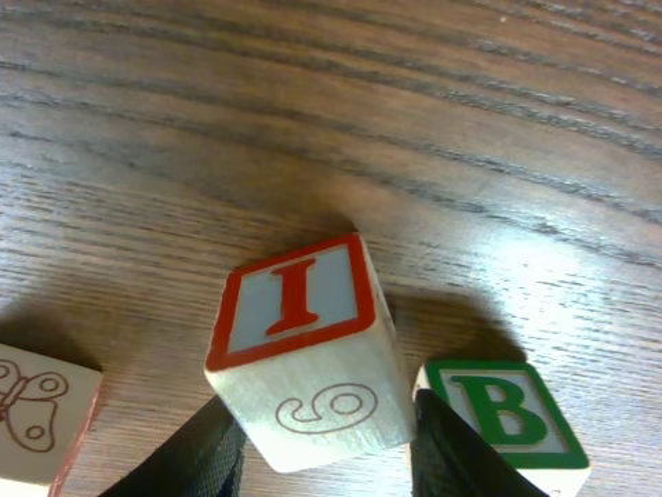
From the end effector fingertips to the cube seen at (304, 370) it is 0.027 m.
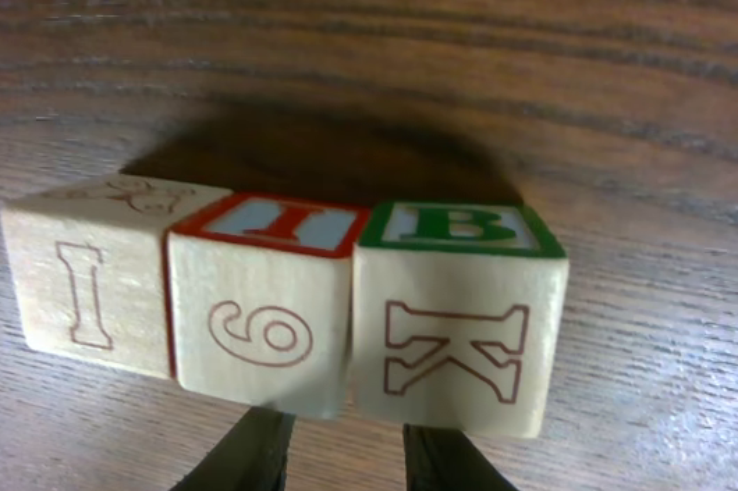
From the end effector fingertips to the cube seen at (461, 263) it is 0.048 m.
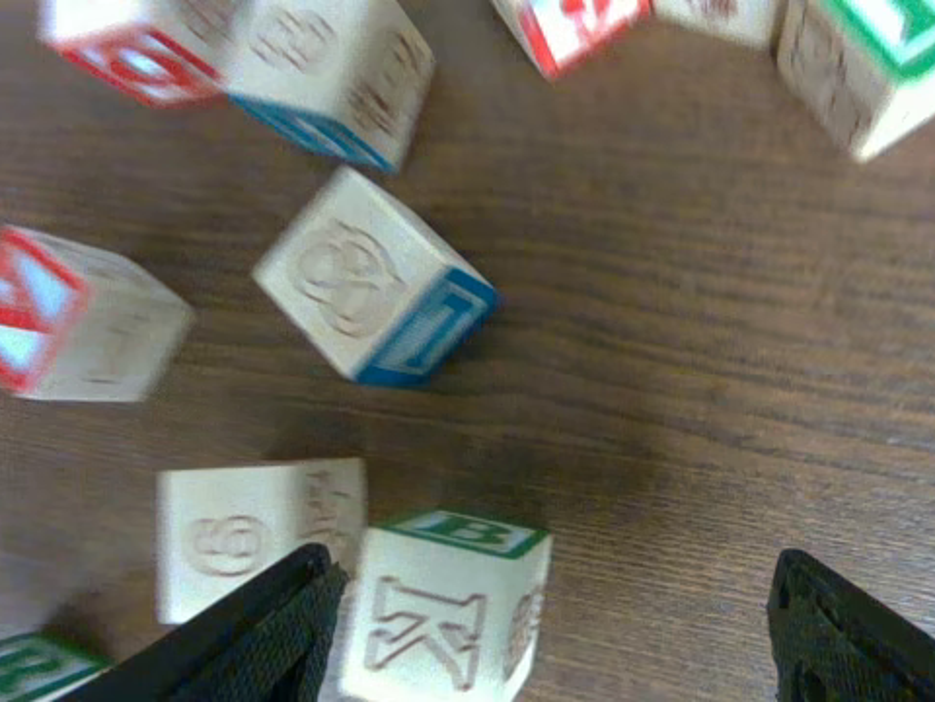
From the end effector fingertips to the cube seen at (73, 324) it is 0.123 m.
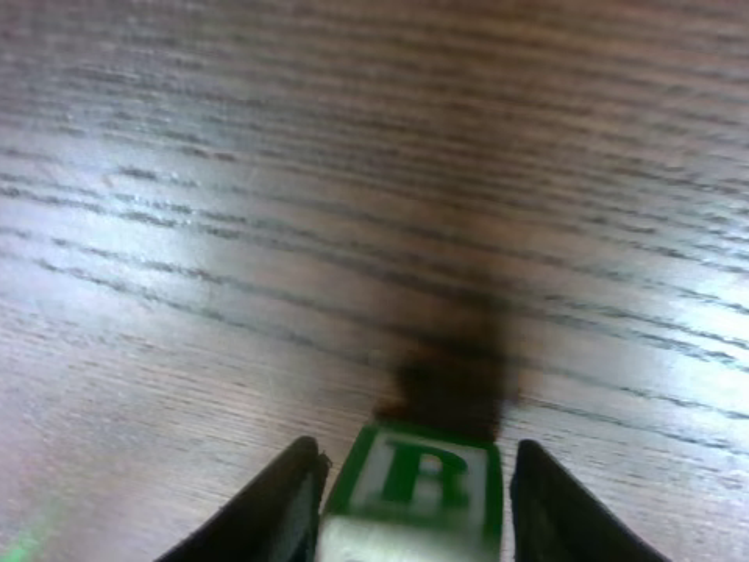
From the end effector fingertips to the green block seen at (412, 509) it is 0.009 m.
